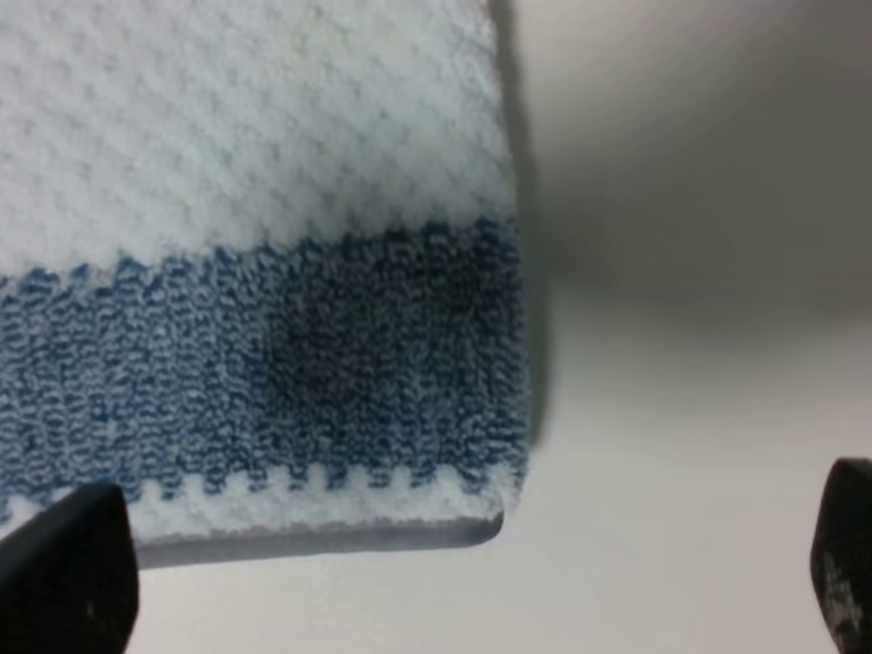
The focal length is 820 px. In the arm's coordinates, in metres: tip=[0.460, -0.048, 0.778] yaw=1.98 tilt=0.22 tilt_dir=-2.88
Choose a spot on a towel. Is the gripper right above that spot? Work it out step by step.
Towel: pixel (314, 395)
Going straight down, the gripper lands at: (454, 466)
Error right in the image ≈ -0.025 m
Error up in the image ≈ 0.012 m
Image right, in the arm's axes = (cos(yaw), sin(yaw)) = (cos(1.98), sin(1.98)) = (-0.398, 0.917)
Image up, in the arm's axes = (-sin(yaw), cos(yaw)) = (-0.917, -0.398)
Move = error right × image right + error up × image up = -0.025 × (-0.398, 0.917) + 0.012 × (-0.917, -0.398) = (-0.001, -0.028) m
Goal = tip + move = (0.460, -0.048) + (-0.001, -0.028) = (0.459, -0.076) m
Length of the move = √((-0.001)² + (-0.028)²) = 0.028 m
Lined up (within 0.02 m)? 0.028 ≥ 0.02, so no
